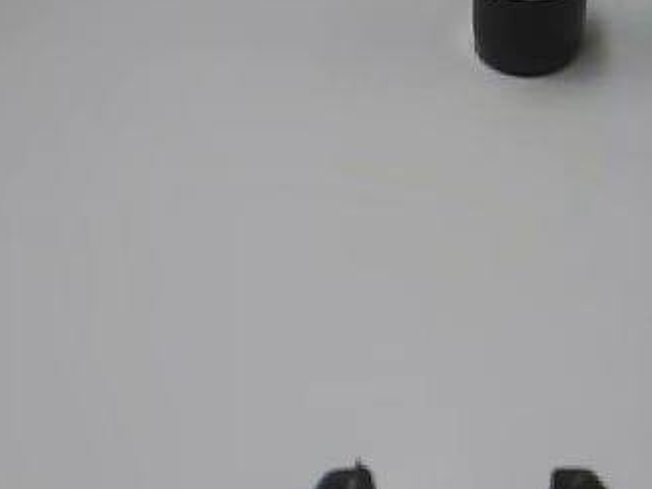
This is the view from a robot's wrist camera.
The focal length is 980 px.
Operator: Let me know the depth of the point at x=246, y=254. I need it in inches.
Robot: 19.3 in.
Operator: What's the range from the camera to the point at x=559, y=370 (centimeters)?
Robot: 41.7 cm.
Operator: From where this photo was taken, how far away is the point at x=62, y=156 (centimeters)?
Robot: 56.0 cm.
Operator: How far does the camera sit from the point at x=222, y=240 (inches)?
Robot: 19.7 in.
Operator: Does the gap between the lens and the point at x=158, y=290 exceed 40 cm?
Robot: Yes.
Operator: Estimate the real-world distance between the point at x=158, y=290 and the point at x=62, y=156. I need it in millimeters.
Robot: 122 mm.
